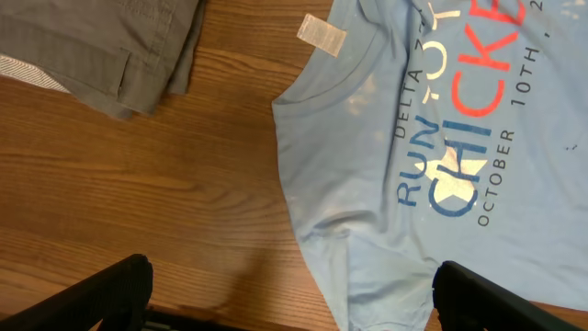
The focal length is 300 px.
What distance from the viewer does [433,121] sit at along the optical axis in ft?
1.096

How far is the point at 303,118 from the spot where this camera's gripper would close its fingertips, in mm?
262

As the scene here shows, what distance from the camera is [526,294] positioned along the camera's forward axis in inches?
15.12

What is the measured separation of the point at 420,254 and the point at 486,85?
214 millimetres

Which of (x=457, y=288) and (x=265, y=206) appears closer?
(x=457, y=288)

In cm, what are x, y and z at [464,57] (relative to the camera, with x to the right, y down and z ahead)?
(18.0, -11.6, 31.6)

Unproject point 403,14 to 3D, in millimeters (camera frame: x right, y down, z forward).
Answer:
(113, -158, 308)

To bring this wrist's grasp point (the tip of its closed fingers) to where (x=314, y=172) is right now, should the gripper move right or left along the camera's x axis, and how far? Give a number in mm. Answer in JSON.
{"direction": "right", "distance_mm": 24}

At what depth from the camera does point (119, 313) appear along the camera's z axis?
0.267ft

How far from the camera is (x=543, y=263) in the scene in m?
0.372

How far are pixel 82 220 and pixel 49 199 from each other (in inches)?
1.94

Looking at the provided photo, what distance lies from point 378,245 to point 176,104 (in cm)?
30.0

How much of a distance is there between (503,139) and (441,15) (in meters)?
0.155

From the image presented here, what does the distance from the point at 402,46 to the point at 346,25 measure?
6.4cm

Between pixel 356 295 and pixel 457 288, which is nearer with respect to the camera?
pixel 457 288

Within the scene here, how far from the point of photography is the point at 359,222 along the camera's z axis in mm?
367

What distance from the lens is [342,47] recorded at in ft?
1.052

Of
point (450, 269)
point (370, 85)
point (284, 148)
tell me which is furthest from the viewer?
point (284, 148)

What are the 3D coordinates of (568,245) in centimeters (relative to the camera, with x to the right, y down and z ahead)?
(33.6, 9.8, 36.4)

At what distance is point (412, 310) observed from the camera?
1.309 ft

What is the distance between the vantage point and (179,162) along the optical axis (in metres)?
0.366

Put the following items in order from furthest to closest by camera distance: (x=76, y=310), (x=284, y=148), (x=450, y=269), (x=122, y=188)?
(x=122, y=188)
(x=284, y=148)
(x=450, y=269)
(x=76, y=310)

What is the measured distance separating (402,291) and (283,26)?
36.0 cm

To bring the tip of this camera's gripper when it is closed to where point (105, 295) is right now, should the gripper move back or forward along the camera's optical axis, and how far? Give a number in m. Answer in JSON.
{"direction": "back", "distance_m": 0.022}

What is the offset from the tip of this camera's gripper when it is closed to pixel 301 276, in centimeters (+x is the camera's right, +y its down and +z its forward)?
(0.9, 11.3, 30.3)

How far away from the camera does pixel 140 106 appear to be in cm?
27.7
